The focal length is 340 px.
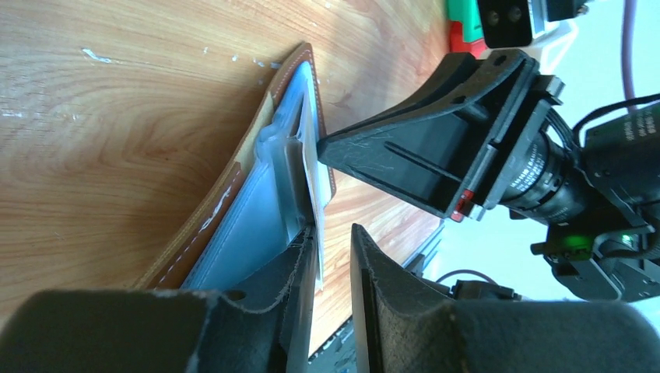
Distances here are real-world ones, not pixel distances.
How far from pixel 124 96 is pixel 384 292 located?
9.5cm

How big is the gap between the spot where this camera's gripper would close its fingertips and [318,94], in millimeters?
83

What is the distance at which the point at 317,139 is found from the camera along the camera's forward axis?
18.6cm

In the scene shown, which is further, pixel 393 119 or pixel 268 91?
pixel 393 119

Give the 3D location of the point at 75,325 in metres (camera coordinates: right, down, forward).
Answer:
(-0.024, 0.013, 0.031)

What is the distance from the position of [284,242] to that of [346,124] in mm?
117

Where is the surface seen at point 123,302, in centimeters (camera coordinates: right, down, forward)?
(-2.1, 1.1, 3.2)

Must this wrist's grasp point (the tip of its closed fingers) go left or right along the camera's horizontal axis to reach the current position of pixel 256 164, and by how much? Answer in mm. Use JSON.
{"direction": "left", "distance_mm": 29}

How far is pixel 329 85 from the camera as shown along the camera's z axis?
0.202m

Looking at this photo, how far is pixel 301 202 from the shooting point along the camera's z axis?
145 millimetres

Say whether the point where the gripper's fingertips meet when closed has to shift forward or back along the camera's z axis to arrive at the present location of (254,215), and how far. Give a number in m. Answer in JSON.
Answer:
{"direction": "back", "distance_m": 0.025}

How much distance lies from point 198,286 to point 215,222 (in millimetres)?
21

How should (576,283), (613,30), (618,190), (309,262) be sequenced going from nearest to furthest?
(309,262)
(618,190)
(576,283)
(613,30)

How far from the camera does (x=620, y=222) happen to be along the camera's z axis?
0.227m

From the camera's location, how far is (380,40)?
0.251m

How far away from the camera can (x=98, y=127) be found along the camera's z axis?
0.317 feet

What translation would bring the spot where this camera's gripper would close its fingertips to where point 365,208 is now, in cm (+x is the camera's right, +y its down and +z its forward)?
(2.8, -0.1, 15.5)

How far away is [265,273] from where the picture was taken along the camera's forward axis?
89 millimetres

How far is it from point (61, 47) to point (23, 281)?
0.206 feet

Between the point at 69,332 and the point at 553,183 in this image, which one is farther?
the point at 553,183

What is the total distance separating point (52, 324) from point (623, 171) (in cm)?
25.9

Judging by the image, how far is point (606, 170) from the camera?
20.4cm

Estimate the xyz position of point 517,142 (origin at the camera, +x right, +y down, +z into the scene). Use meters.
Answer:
(0.100, -0.026, 0.185)

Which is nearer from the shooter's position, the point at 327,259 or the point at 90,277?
the point at 90,277

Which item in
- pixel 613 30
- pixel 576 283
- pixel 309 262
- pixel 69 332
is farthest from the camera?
pixel 613 30

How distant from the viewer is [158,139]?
114mm

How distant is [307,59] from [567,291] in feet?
2.377
